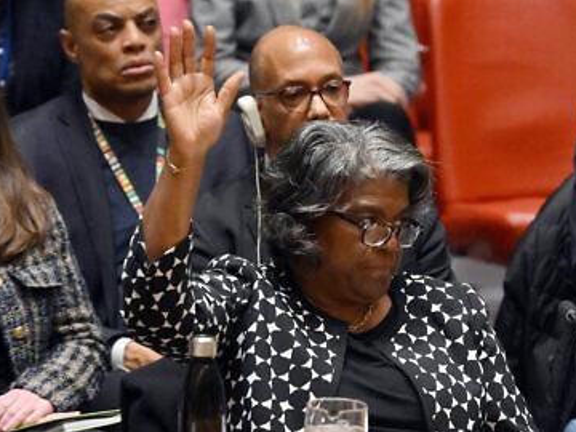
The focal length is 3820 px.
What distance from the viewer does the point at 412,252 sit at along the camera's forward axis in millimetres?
7169

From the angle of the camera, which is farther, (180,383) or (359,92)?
(359,92)

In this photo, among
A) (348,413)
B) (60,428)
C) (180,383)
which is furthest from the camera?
(60,428)

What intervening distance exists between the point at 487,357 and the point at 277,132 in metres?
1.62

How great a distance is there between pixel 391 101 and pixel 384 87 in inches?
4.9

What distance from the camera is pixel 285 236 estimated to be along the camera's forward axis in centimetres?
566

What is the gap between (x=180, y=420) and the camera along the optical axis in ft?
15.7

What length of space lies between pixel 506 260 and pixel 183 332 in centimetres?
423

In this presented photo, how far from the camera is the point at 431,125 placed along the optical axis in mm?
9934

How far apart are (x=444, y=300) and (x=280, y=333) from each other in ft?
1.35

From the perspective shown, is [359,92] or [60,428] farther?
[359,92]

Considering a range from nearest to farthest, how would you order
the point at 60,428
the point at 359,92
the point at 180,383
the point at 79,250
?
the point at 180,383
the point at 60,428
the point at 79,250
the point at 359,92

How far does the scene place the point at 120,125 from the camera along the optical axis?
8212 mm

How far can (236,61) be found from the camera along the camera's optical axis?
9.19 meters

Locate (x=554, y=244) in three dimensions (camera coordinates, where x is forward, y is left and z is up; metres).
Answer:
(7.88, -0.55, -0.06)

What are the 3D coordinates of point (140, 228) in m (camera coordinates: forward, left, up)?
(5.30, 0.21, -0.02)

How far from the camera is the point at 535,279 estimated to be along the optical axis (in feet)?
25.6

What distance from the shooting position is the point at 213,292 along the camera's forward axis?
5.58m

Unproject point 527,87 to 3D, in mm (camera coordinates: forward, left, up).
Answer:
(9892, -620, 334)

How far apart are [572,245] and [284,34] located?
79cm

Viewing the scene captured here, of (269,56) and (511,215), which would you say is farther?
(511,215)

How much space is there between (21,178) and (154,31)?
56.8 inches

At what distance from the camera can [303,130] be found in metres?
5.78
